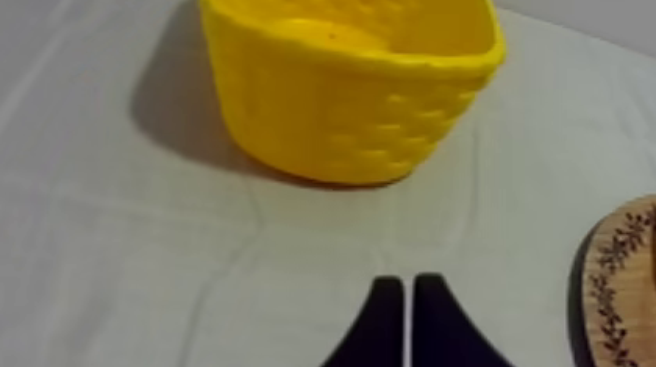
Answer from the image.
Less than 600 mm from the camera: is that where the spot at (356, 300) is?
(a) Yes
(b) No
(a) Yes
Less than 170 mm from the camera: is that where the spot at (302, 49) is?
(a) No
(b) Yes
(a) No
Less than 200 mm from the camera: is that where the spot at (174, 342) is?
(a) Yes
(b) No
(b) No
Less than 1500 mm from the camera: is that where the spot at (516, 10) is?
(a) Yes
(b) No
(a) Yes
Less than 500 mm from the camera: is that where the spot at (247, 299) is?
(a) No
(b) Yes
(b) Yes
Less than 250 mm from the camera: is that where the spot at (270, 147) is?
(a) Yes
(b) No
(b) No
